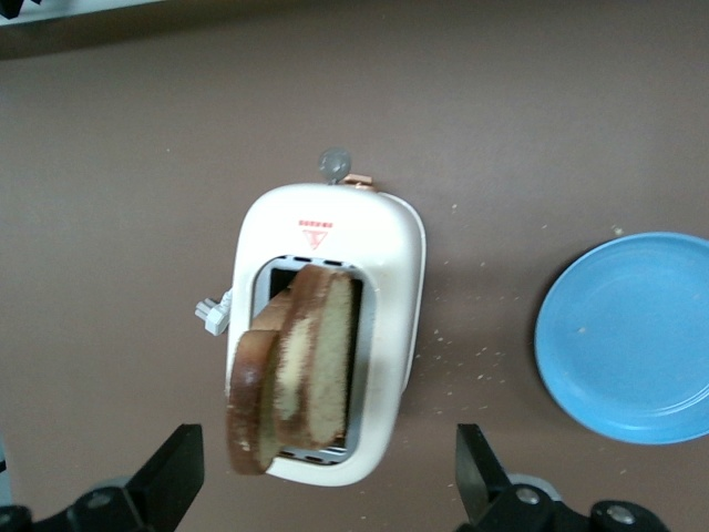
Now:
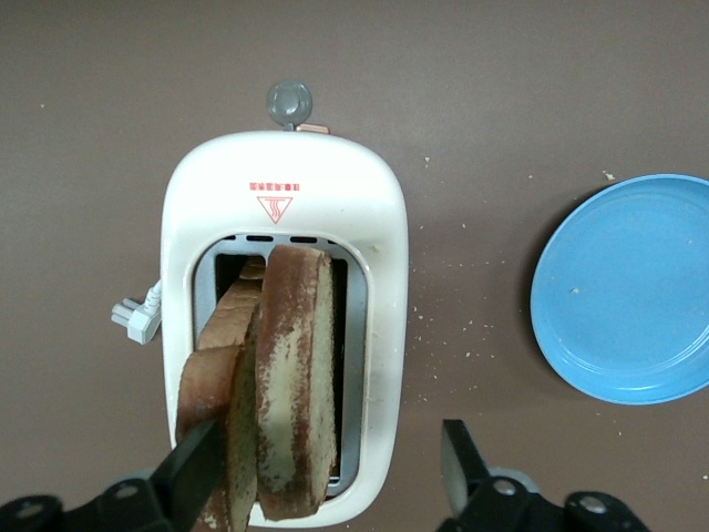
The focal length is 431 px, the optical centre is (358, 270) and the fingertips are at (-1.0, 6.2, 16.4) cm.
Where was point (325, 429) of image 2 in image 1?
[332, 401]
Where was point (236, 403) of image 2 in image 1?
[270, 368]
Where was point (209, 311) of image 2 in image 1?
[262, 307]
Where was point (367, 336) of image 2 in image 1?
[373, 338]
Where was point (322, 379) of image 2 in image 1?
[332, 362]
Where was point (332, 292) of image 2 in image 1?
[352, 303]
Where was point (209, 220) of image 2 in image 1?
[269, 244]
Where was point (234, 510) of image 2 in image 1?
[261, 444]
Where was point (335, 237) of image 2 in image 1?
[355, 263]
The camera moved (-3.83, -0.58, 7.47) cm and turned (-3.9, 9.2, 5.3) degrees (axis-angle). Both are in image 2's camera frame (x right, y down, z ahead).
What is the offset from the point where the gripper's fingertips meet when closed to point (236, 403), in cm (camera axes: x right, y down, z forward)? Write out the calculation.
Match in image 1: (270, 368)
Lens distortion: small
Corrected for the turn = (270, 368) rotated by (3.9, -9.2, -5.3) degrees = (205, 352)
Disparity in y = 352 - 403 = -51 px
Pixels from centre = 352 - 270 = 82 px
Depth = (focal length × move down - pixels from centre × move ahead) / disparity = (431 × (-0.58) - 82 × 7.47) / (-51) = (-249.98 - 612.54) / (-51) = -862.52 / (-51) = 16.9 cm
Right of the camera = (x - centre x) × depth / focal length = (236 - 358) × 16.9 / 431 = -4.8 cm
Down from the camera = (y - centre y) × depth / focal length = (403 - 270) × 16.9 / 431 = 5.2 cm
From the fingertips = (right, down, depth) - fingertips = (-4.8, 5.2, 16.9) - (-1.0, 6.2, 16.4) = (-3.8, -1.0, 0.5) cm
If I closed now, would that point be between the fingertips? maybe
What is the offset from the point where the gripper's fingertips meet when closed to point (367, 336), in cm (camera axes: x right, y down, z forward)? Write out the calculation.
Match in image 1: (373, 338)
Lens distortion: small
Corrected for the turn = (373, 338) rotated by (3.9, -9.2, -5.3) degrees = (309, 310)
Disparity in x = 309 - 367 = -58 px
Pixels from centre = 309 - 358 = -49 px
Depth = (focal length × move right - pixels from centre × move ahead) / disparity = (431 × (-3.83) - (-49) × 7.47) / (-58) = (-1650.73 - (-366.03)) / (-58) = -1284.7 / (-58) = 22.2 cm
Right of the camera = (x - centre x) × depth / focal length = (367 - 358) × 22.2 / 431 = 0.5 cm
Down from the camera = (y - centre y) × depth / focal length = (336 - 270) × 22.2 / 431 = 3.4 cm
From the fingertips = (right, down, depth) - fingertips = (0.5, 3.4, 22.2) - (-1.0, 6.2, 16.4) = (1.5, -2.8, 5.8) cm
If I closed now, would that point be between the fingertips? no
